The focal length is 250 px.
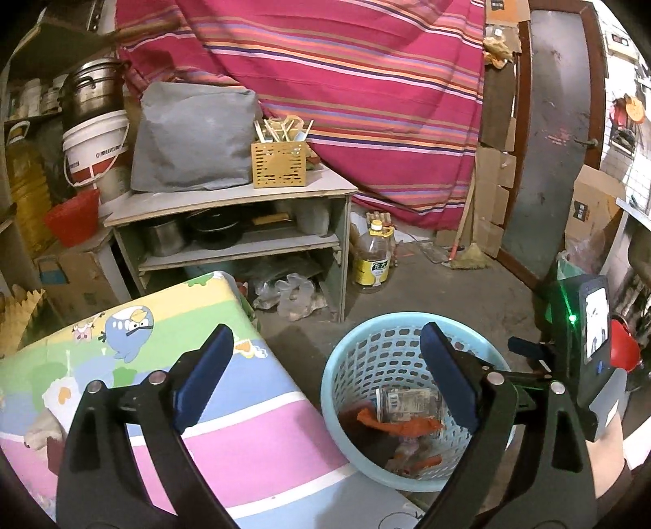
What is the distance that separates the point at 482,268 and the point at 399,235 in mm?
577

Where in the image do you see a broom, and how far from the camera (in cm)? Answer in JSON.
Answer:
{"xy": [468, 256], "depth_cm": 134.5}

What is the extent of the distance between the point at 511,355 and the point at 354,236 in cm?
91.8

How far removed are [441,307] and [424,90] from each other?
1040 mm

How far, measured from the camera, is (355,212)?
49.78 inches

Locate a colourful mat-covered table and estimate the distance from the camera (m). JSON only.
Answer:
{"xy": [244, 427], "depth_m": 0.212}

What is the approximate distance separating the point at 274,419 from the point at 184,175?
2.328ft

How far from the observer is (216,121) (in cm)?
58.2

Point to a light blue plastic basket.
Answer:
(346, 366)

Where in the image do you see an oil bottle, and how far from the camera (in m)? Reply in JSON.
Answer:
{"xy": [372, 261], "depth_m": 1.068}

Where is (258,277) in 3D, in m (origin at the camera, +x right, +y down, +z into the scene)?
(-0.261, 0.073, 0.955)

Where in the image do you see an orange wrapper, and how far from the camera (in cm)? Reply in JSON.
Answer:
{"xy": [403, 426], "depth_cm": 30.8}

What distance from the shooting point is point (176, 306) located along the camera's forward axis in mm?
358

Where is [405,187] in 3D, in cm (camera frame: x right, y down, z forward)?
(40.2, -35.6, 118.3)

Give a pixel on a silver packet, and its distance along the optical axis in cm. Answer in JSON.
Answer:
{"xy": [407, 401], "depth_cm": 36.6}

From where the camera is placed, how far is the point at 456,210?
138.4 centimetres

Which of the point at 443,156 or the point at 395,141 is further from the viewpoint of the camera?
the point at 443,156

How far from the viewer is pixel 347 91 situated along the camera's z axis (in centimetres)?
85.5

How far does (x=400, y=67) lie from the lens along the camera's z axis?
0.857 metres

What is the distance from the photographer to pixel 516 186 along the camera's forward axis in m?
1.150

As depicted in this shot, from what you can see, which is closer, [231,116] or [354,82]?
[231,116]

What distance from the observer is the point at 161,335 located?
30.5cm

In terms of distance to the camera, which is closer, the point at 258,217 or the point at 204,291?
the point at 204,291
